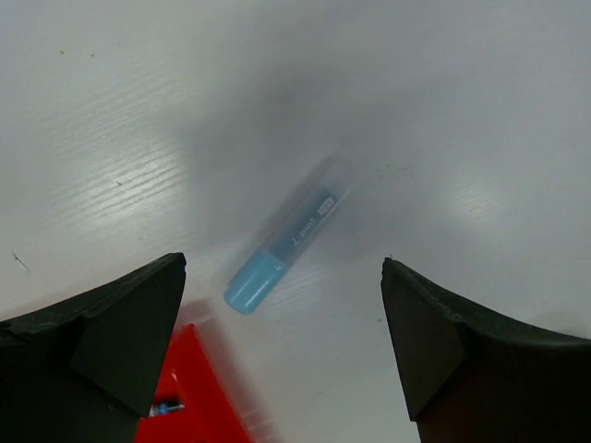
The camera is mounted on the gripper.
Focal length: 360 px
The distance between the lens and the point at (203, 65) is 21.1 cm.
The actual distance between the light-blue stick at (288, 238) and the point at (507, 329) is close to 16.7 cm.
Seen from the camera, the point at (379, 28) lies at a depth of 22.0 cm.
Between the point at (507, 329) and the point at (124, 251), the one that lies farther from the camera is the point at (124, 251).
The real-world distance between the point at (355, 192) and the point at (264, 47) is approximately 10.7 cm.
The direct distance between the point at (124, 251) and the point at (295, 93) works out to 14.8 cm.
The z-distance from the camera to the point at (295, 93) is 22.3 cm.
